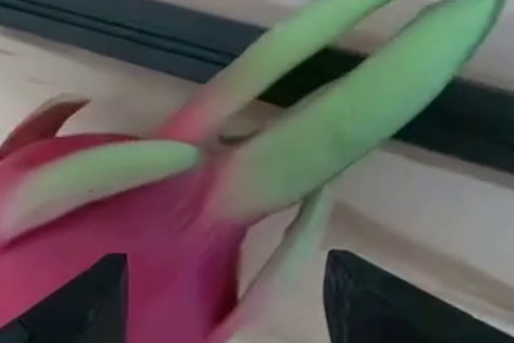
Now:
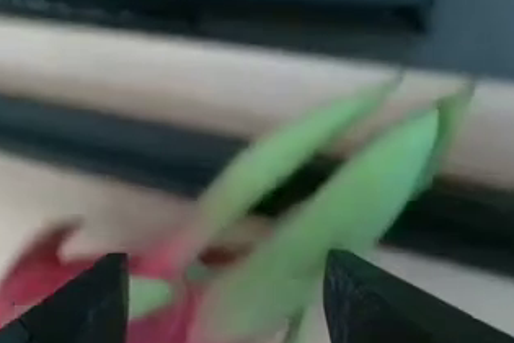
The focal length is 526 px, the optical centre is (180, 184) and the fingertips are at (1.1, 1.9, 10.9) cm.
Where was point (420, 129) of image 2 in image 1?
[477, 3]
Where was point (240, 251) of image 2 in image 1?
[253, 133]
